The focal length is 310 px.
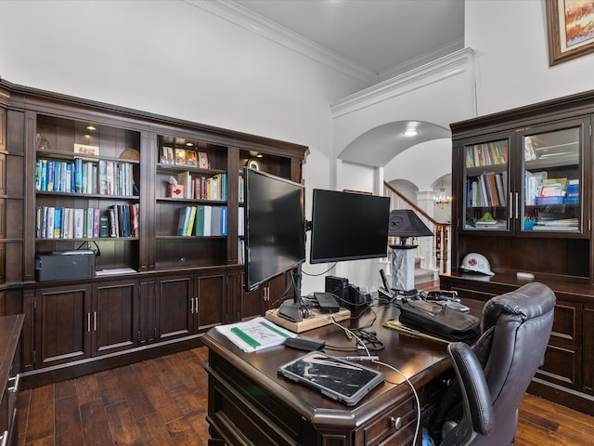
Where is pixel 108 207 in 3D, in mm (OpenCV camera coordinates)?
(-1678, -136, 2768)

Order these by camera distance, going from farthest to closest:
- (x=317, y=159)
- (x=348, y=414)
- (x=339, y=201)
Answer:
1. (x=317, y=159)
2. (x=339, y=201)
3. (x=348, y=414)

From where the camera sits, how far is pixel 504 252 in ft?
9.18

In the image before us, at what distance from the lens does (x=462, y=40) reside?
4.02 metres

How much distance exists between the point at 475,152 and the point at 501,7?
1338 mm

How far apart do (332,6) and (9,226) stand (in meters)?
3.68

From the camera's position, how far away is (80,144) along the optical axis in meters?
2.66

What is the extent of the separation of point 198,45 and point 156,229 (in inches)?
77.7

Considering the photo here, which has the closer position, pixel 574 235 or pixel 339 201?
pixel 339 201

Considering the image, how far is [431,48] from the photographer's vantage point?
4285 millimetres

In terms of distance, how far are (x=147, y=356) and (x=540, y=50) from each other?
427 centimetres

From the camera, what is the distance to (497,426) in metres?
0.99

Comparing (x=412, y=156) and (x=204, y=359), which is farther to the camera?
(x=412, y=156)

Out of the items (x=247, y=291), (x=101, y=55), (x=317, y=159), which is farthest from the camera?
(x=317, y=159)

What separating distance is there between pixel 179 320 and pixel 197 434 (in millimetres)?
1294

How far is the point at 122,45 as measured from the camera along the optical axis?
282 cm

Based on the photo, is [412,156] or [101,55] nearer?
[101,55]

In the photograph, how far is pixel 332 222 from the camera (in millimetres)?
1597

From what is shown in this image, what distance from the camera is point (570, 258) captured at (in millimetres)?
2443

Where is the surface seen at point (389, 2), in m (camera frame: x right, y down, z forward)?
(1.02, -2.43, 3.43)

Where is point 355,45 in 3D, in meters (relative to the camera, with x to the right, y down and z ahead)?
(0.80, -2.42, 4.24)

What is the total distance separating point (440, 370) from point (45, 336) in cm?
273

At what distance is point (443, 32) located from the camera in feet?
12.9
